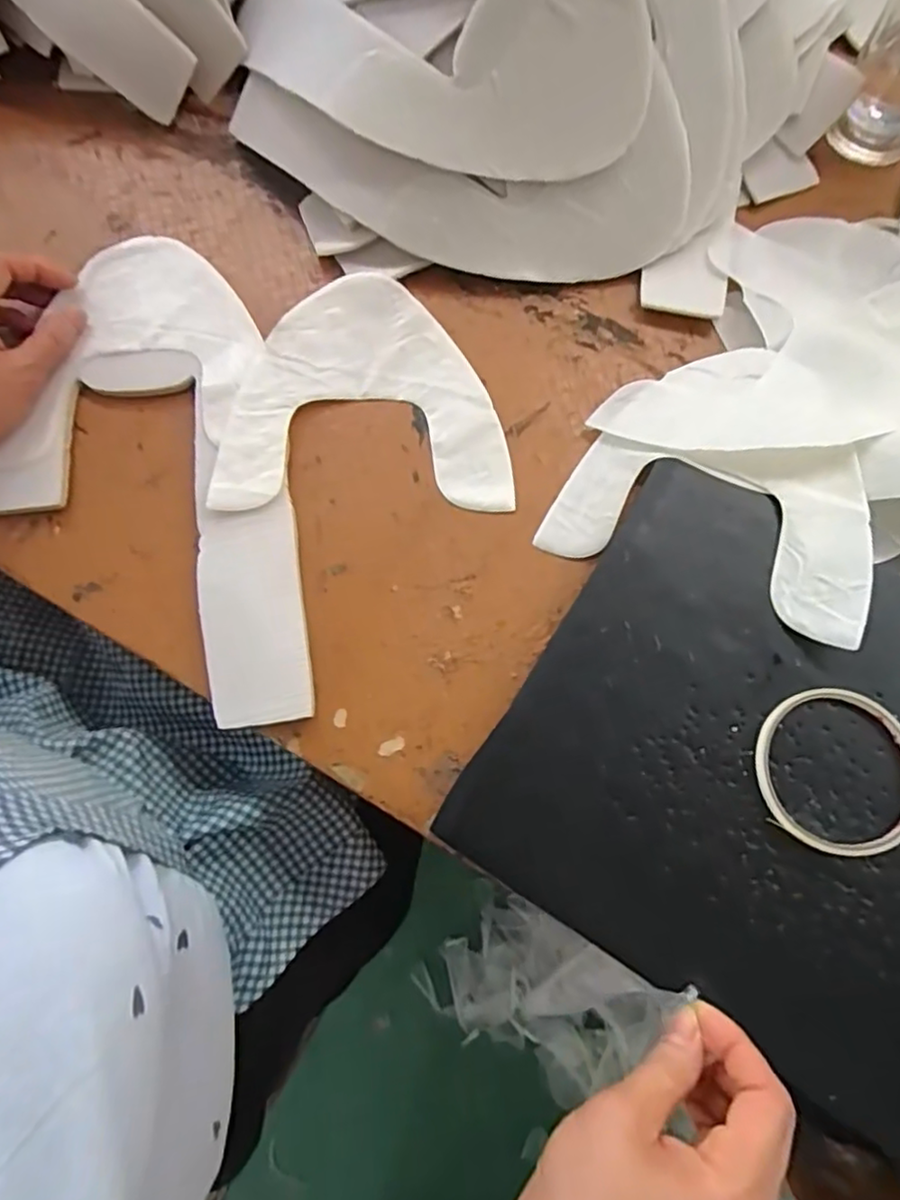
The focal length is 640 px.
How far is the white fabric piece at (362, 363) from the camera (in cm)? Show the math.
Endpoints: (209, 481), (514, 479)
Actual size ~ 20.1 cm
Apparent size = sqrt((514 - 209)**2 + (481 - 479)**2) = 305 px
Distance = focal length * actual size / apparent size = 640 * 20.1 / 305 = 42.2 cm
